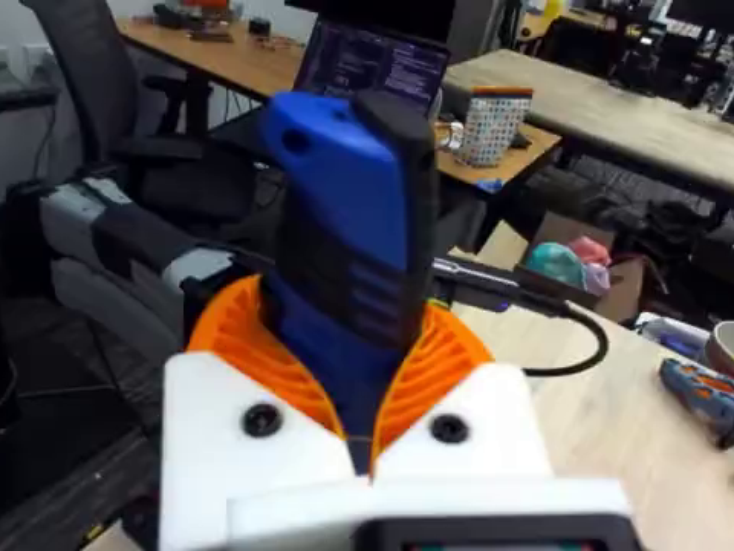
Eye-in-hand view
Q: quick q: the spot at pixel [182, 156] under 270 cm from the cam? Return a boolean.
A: true
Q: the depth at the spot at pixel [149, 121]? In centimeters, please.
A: approx. 211.0 cm
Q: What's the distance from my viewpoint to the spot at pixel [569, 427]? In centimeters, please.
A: approx. 63.4 cm
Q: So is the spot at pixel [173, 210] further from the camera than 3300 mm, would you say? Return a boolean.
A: false
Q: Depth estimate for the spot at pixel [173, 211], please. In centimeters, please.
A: approx. 156.1 cm
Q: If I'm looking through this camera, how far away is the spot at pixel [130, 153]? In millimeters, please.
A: approx. 1381 mm
